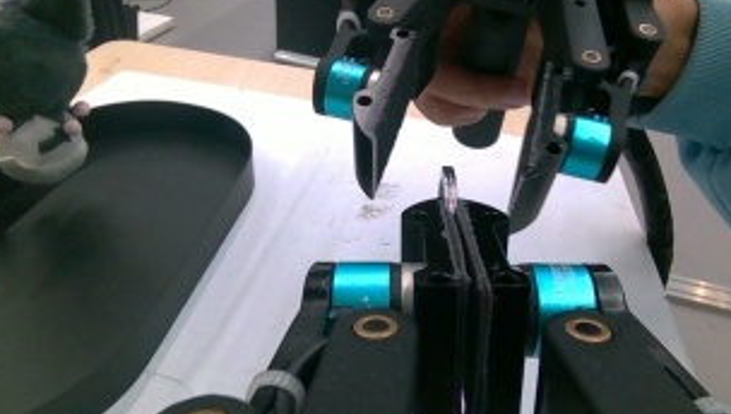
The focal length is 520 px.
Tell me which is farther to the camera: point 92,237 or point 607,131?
point 92,237

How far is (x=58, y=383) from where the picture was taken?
0.868 feet

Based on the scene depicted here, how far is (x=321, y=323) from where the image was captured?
81mm

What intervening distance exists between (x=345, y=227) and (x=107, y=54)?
0.412 meters

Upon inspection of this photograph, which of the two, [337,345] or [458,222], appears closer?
[337,345]

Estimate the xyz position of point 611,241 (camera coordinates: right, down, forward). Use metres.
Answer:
(0.192, 0.027, 0.393)

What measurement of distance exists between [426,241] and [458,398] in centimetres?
2.7

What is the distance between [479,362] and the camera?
80 millimetres

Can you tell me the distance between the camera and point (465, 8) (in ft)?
0.670

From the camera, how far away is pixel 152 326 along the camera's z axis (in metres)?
0.275

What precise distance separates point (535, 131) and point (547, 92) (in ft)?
0.047

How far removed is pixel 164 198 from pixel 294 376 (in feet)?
1.139

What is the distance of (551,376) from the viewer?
6.9cm

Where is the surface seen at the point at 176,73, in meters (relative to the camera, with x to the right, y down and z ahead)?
(-0.207, -0.147, 0.594)

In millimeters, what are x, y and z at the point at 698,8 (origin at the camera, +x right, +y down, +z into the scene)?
(165, -98, 248)

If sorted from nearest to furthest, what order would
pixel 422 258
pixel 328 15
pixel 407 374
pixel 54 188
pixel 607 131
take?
1. pixel 407 374
2. pixel 422 258
3. pixel 607 131
4. pixel 54 188
5. pixel 328 15

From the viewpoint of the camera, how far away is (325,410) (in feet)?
0.187

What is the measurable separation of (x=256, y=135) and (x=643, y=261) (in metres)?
0.333

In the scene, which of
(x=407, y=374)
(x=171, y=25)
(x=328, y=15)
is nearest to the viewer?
(x=407, y=374)

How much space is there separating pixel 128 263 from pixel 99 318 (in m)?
0.044

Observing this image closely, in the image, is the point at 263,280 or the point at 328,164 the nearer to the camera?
the point at 263,280

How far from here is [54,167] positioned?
32.7 cm

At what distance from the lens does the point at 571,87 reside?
142 mm
